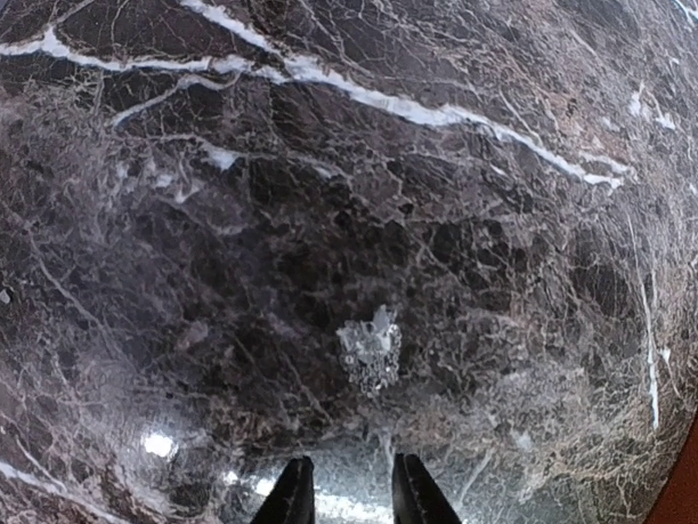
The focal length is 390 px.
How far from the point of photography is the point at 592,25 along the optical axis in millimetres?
145

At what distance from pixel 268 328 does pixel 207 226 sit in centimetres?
3.6

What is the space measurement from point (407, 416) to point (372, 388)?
17 mm

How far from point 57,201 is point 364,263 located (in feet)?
0.34

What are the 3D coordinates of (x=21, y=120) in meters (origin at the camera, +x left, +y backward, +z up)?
(0.116, -0.098, 0.050)

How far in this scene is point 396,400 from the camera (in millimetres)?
123

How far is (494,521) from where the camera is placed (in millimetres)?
132

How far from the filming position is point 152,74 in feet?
0.35

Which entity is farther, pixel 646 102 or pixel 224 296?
pixel 646 102

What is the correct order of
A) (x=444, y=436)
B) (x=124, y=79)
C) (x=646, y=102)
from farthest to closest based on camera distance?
(x=646, y=102) > (x=444, y=436) > (x=124, y=79)

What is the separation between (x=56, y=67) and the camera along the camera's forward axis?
10.1 centimetres

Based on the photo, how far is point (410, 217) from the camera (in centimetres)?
12.4

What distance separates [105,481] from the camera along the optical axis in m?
0.10

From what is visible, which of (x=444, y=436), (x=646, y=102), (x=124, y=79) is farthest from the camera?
(x=646, y=102)

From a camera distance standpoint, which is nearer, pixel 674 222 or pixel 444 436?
pixel 444 436

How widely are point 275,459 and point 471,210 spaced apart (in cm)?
10.6

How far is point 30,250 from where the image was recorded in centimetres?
10.0

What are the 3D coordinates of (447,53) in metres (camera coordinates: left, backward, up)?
(-0.037, -0.128, 0.077)

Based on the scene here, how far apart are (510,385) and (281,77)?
13.4 centimetres

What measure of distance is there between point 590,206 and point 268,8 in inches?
5.73

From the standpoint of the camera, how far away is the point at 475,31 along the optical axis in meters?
0.13

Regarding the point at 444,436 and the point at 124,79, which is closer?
the point at 124,79

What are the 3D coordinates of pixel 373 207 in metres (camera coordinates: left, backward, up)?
(-0.008, -0.122, 0.017)
